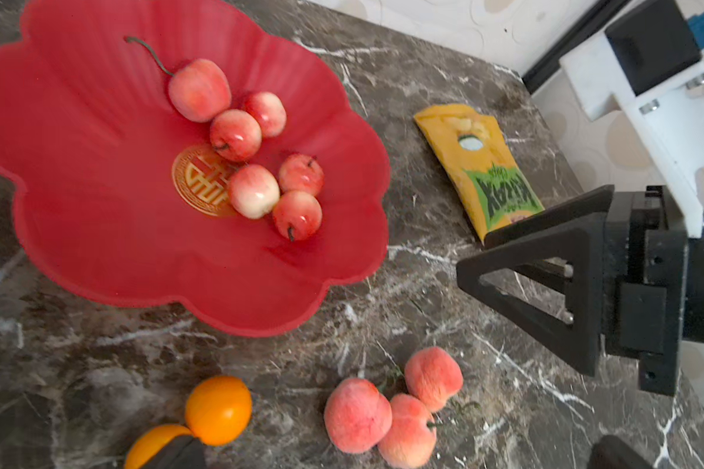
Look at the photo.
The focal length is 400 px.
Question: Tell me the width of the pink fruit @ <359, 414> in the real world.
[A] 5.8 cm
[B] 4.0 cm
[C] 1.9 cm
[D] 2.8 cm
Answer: B

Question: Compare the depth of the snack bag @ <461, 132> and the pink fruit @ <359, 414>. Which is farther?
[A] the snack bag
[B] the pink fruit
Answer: A

